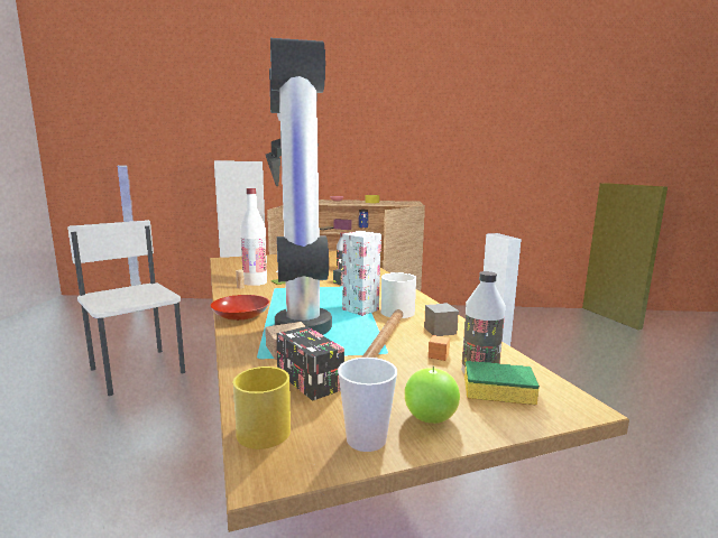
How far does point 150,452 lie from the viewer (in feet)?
6.121

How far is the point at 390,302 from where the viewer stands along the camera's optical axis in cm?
111.1

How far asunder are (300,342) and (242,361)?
0.172 meters

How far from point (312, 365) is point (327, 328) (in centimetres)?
29.3

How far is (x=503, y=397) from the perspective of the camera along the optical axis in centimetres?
72.7

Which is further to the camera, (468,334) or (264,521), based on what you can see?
(468,334)

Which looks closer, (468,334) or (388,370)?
(388,370)

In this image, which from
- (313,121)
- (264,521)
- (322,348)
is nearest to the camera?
(264,521)

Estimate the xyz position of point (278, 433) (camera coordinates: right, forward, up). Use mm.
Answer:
(-111, 610, -228)

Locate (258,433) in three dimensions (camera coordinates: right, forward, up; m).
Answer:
(-0.136, 0.598, -0.223)

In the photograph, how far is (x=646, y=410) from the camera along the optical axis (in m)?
2.228

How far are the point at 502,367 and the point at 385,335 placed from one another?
26.0cm

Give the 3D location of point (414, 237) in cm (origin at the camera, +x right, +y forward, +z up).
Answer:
(35.1, 277.9, 20.2)

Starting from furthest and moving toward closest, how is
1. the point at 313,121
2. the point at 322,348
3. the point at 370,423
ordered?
the point at 313,121 → the point at 322,348 → the point at 370,423

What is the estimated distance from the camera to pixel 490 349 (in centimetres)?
79.0

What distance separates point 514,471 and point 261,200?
207.7 cm

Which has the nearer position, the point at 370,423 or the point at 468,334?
the point at 370,423

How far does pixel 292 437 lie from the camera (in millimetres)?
630

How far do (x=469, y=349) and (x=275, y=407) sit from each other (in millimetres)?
381

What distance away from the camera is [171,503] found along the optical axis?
1588 mm

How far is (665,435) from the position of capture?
2026 millimetres

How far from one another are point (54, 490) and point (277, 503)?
1.636 meters

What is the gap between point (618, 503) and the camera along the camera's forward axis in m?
1.614
